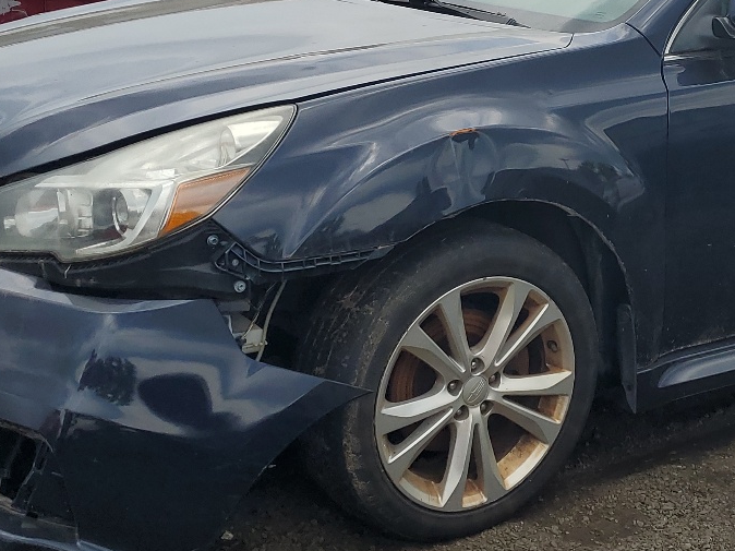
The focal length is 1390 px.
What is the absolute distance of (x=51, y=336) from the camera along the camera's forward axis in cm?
272

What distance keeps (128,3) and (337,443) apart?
1673 millimetres

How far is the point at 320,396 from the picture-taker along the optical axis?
9.41 feet

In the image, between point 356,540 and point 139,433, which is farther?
point 356,540

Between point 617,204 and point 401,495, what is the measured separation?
84cm

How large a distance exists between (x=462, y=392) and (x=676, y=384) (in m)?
0.67

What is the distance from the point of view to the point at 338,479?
304 cm

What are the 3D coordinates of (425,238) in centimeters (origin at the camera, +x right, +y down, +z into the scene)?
(13, -8, 304)

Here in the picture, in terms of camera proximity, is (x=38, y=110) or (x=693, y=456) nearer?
(x=38, y=110)

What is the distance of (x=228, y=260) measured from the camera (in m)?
2.80

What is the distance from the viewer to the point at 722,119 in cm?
343

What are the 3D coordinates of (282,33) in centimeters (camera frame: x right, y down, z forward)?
(-21, -60, 345)

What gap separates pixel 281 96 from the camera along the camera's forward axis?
9.67 ft

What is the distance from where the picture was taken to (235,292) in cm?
281

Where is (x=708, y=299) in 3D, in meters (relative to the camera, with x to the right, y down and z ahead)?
(0.87, 0.06, 3.51)

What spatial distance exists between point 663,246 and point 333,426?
97 cm

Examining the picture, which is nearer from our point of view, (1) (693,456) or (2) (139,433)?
(2) (139,433)

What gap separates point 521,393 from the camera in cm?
321

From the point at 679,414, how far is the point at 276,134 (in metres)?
1.72

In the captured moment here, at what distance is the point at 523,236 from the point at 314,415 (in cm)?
65

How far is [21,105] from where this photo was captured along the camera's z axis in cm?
304
